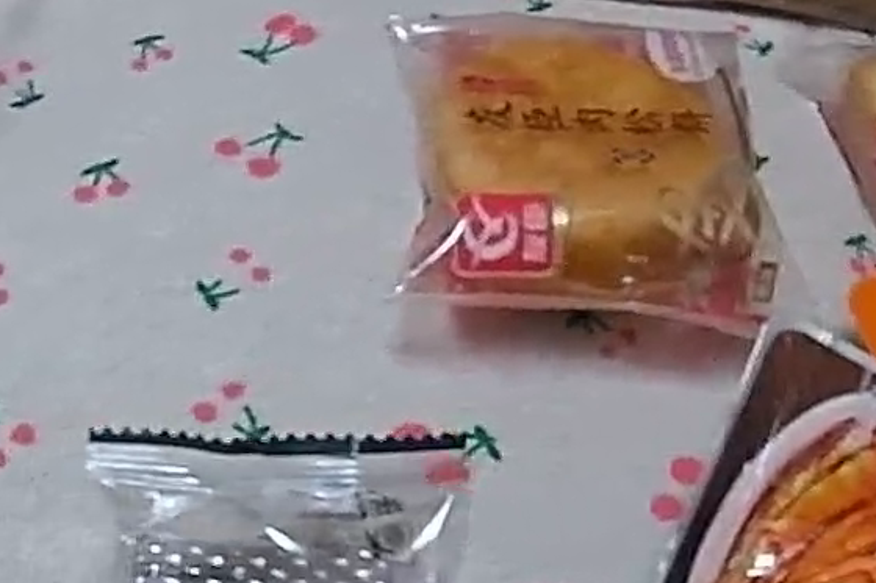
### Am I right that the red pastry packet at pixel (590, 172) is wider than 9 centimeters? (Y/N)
N

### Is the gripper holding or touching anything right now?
No gripper can be clearly seen in the photo, and nothing appears to be held.

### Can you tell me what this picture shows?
Several packaged items, including a golden pastry in a clear wrapper with a red logo, lie on a pale cloth printed with pink cherries and green leaves.

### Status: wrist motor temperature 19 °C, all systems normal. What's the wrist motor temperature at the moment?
The wrist motor temperature is 19 °C.

